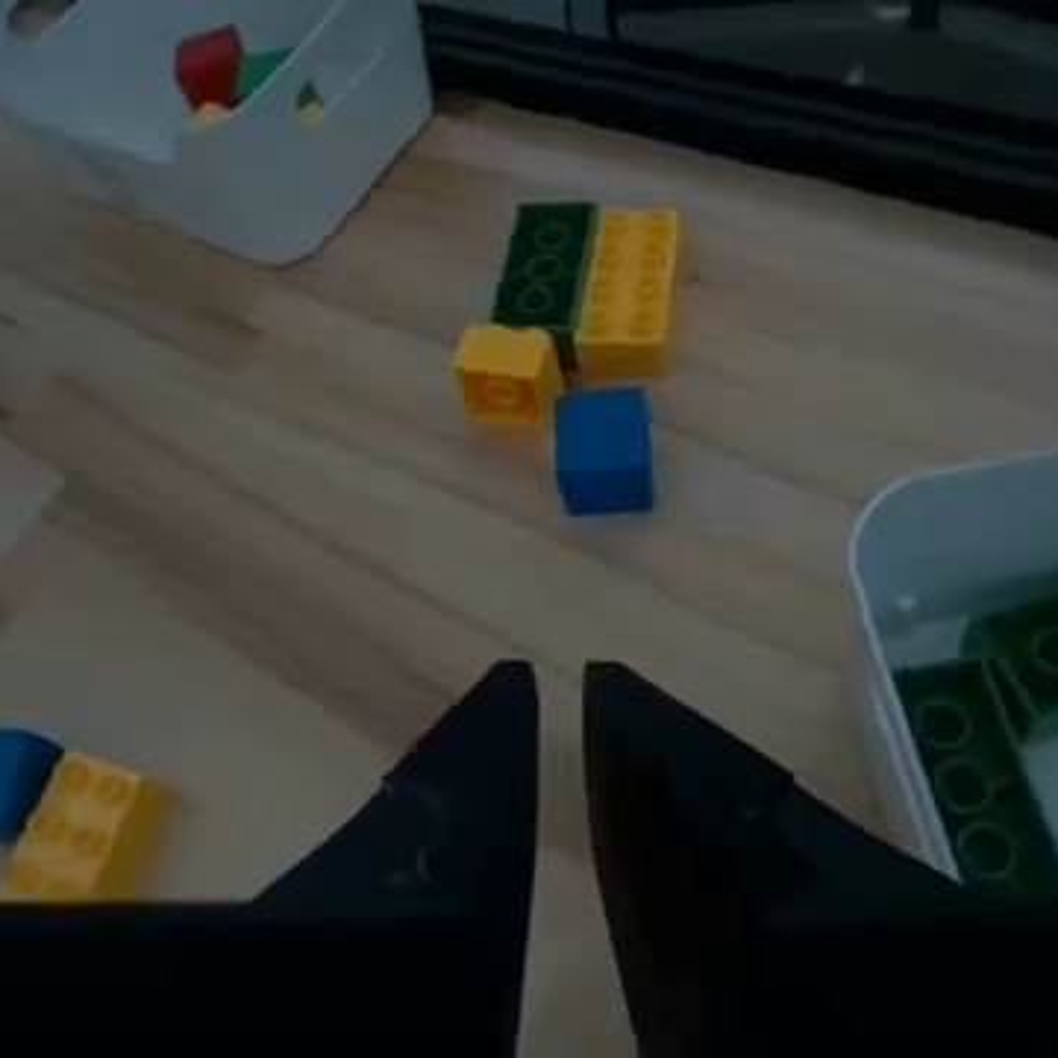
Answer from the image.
[request] Ranking the objects by how close they appear to the image's bottom edge, closest first, does the yellow brick at (83,850) rank above the blue cube at (603,442)?
[reply] yes
[request] Which side of the yellow brick at (83,850) is the small yellow block at (506,368) not on, left or right?
[reply] left
[request] Sweeping your eyes across the image from left to right, which do you reach first, the yellow brick at (83,850) or the blue cube at (603,442)?
[reply] the yellow brick
